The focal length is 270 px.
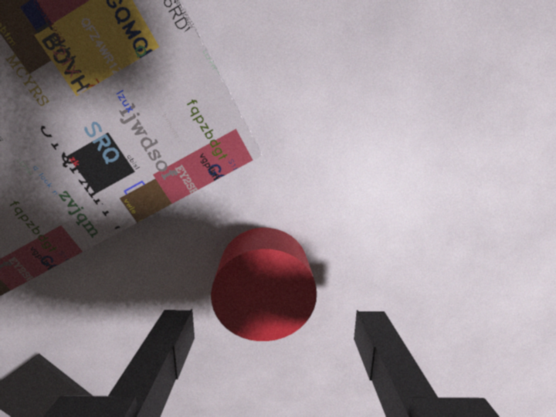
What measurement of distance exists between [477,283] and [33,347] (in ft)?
0.978

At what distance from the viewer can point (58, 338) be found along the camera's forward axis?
17.7 cm

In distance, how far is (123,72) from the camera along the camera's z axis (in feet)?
0.403

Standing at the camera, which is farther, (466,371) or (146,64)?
(466,371)

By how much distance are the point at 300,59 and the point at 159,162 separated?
89mm

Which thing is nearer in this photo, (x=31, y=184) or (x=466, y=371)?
(x=31, y=184)

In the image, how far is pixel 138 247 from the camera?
0.532 feet

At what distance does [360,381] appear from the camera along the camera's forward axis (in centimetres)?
20.0

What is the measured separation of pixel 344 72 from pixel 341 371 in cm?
19.8

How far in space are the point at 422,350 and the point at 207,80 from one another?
0.734ft

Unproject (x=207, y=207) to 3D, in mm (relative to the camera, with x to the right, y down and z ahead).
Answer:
(-41, -1, 158)

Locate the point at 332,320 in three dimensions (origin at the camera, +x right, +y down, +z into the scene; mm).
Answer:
(37, 76, 184)

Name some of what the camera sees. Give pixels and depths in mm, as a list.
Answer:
- tile (35, 388): 182 mm
- book (103, 124): 128 mm
- cap (263, 286): 138 mm

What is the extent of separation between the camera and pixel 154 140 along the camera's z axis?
5.19 inches

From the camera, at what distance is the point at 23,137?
128 mm

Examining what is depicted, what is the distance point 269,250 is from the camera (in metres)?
0.133

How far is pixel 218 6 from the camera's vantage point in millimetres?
131
